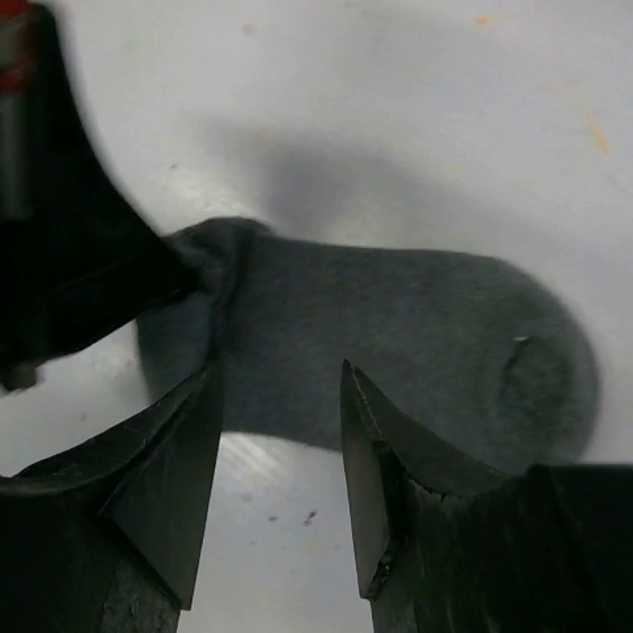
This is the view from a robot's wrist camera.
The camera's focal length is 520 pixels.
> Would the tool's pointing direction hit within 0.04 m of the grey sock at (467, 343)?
no
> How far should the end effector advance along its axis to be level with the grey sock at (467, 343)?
Approx. 0.037 m.
